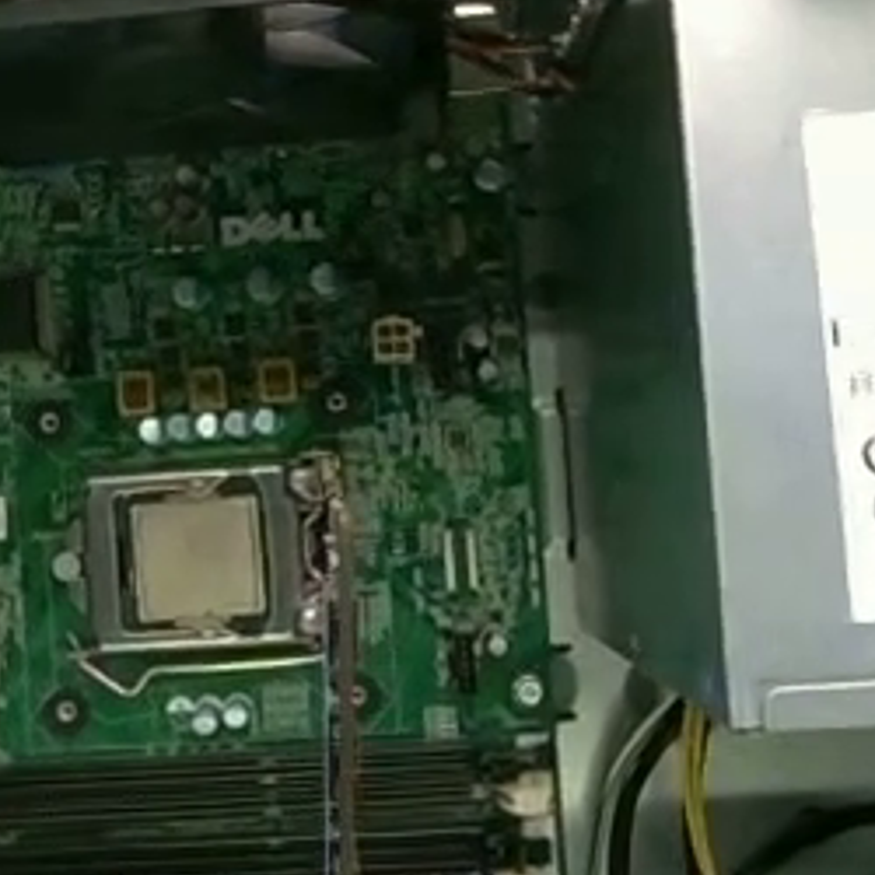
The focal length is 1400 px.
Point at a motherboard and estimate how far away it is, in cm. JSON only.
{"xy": [15, 467], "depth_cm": 36.2}
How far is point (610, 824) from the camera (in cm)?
34.6
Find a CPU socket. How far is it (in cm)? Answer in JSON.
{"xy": [194, 547], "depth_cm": 35.2}
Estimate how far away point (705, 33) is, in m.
0.216
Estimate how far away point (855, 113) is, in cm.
21.3
